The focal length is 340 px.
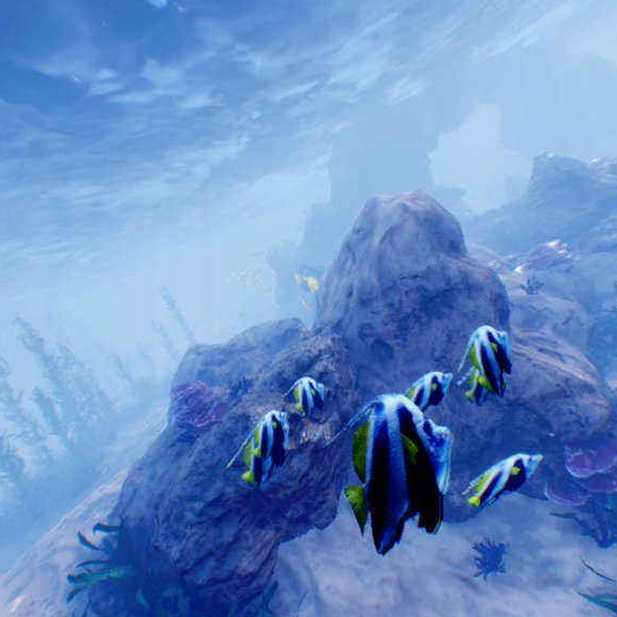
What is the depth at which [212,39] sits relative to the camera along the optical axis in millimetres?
11176

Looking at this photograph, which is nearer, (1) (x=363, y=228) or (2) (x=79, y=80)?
(1) (x=363, y=228)

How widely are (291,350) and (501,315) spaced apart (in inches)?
175

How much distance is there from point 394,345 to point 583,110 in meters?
36.2

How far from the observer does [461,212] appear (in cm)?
3034

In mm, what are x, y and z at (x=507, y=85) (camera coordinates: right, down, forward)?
(17394, -19539, 29259)

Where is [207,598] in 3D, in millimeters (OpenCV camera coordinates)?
(-1403, 4028, 4877)

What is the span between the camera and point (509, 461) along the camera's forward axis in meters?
3.04

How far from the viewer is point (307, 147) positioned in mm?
28654

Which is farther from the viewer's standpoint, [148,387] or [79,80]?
[148,387]

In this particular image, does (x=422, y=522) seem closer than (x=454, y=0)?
Yes

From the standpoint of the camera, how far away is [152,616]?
17.3 ft

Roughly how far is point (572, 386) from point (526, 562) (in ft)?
9.33

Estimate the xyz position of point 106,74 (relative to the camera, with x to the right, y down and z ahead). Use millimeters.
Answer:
(-6281, -7299, 10666)

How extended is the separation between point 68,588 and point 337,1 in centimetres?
1797

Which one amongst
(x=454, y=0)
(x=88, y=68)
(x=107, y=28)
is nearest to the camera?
(x=107, y=28)

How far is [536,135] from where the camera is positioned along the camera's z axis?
3128 centimetres

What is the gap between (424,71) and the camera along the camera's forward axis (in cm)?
2320

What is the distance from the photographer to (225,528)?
4.78m

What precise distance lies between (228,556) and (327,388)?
262 centimetres

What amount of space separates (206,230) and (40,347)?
95.6 ft

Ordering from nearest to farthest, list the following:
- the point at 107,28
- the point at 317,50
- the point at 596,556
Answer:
the point at 596,556 → the point at 107,28 → the point at 317,50

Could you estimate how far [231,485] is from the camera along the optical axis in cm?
467
